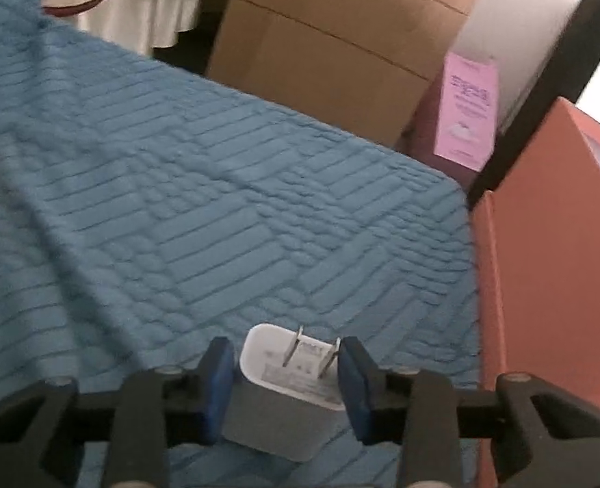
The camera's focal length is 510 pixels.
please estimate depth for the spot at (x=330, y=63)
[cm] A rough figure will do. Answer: 95 centimetres
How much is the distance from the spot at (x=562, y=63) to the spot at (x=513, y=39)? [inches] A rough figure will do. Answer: 44 inches
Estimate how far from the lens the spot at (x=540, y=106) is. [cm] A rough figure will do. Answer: 32 centimetres
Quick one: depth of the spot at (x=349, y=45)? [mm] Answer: 922 millimetres
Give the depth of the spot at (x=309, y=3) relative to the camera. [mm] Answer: 878 millimetres
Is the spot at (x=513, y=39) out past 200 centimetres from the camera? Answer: no
